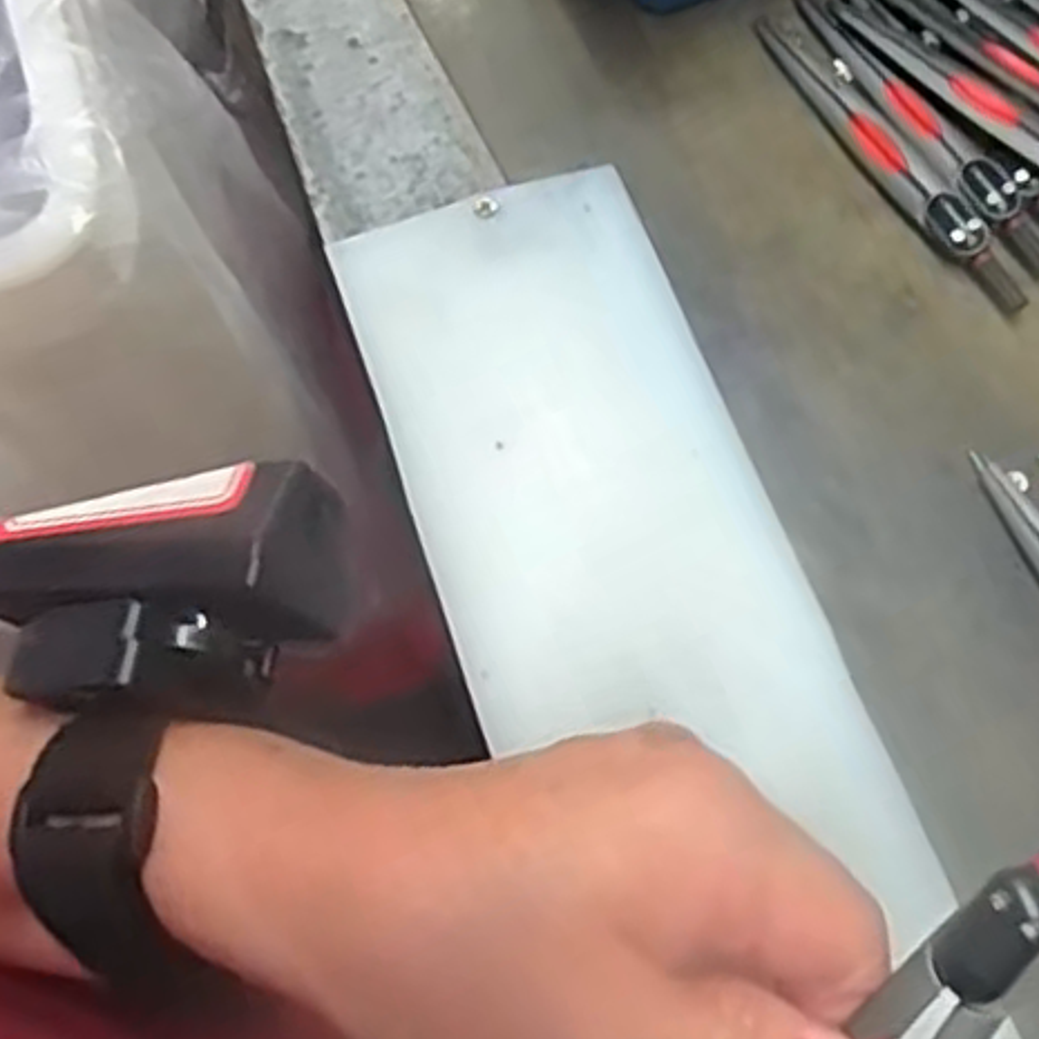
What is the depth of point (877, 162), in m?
0.39
